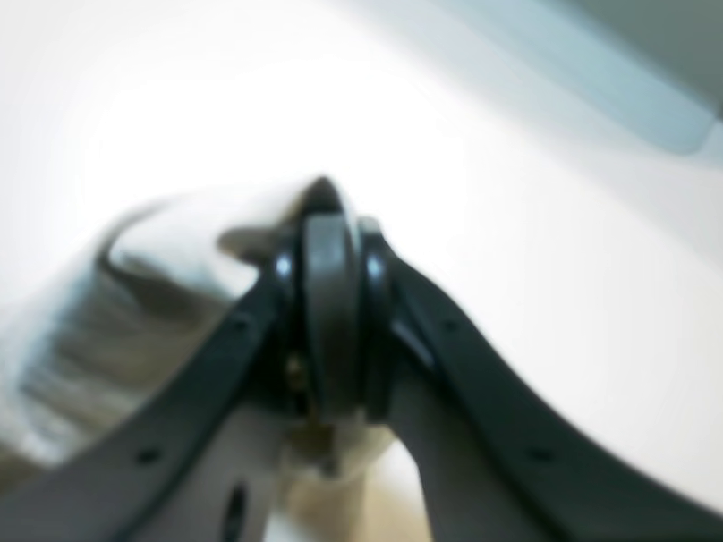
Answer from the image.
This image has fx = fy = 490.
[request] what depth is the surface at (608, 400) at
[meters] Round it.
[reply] 0.30
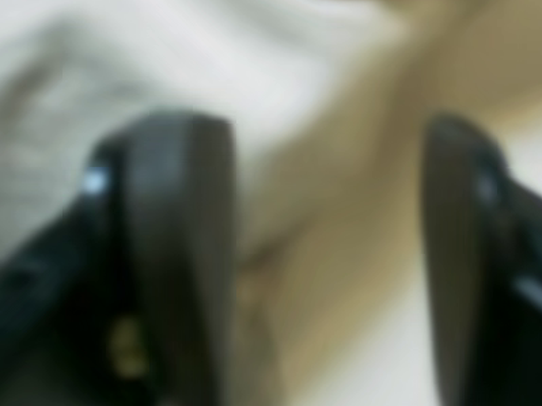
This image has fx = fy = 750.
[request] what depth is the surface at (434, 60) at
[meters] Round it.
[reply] 0.21
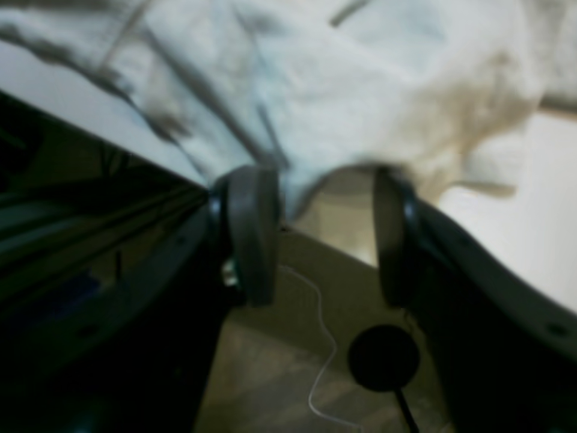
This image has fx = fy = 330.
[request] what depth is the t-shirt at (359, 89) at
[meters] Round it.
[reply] 0.14
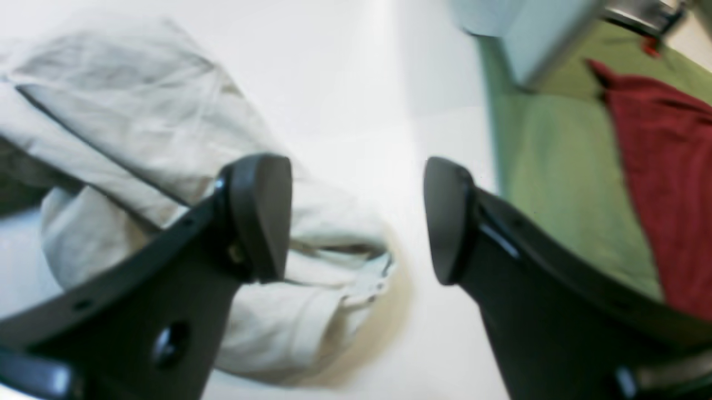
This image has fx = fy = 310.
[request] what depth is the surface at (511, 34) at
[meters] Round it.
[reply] 0.42
